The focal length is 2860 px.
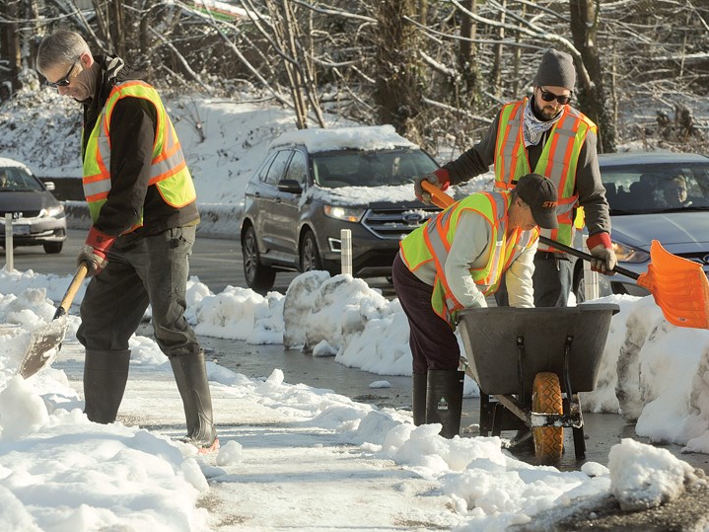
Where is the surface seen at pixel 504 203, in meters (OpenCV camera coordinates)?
(0.66, -0.27, 12.60)

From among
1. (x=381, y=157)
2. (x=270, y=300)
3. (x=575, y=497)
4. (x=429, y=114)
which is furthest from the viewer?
(x=429, y=114)

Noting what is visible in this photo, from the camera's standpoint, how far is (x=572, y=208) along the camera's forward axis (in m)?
14.4

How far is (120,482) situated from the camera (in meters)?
10.0

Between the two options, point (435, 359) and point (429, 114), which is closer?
point (435, 359)

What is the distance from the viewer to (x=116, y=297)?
12712 millimetres

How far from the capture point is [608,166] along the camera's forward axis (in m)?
24.5

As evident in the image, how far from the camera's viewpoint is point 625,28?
57178 mm

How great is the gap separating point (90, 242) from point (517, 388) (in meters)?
2.31

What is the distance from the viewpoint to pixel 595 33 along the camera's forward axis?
44450 millimetres

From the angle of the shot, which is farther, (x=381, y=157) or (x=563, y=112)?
(x=381, y=157)

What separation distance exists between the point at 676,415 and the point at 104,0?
2286 inches

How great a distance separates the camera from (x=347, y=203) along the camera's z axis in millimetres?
29911

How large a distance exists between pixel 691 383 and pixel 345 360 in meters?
6.76

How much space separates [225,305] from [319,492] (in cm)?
1452

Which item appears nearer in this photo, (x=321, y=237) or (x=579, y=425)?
(x=579, y=425)

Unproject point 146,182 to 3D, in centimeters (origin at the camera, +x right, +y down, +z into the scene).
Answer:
(-87, -35, 1194)

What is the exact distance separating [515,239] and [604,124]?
32.5 m

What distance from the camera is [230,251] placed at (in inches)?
1808

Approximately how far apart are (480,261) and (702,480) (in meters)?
3.70

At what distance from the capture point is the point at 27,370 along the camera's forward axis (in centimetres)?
1279

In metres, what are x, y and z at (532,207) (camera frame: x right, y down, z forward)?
(0.77, -0.25, 12.34)

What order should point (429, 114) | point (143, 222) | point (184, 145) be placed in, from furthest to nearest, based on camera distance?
point (184, 145) > point (429, 114) > point (143, 222)
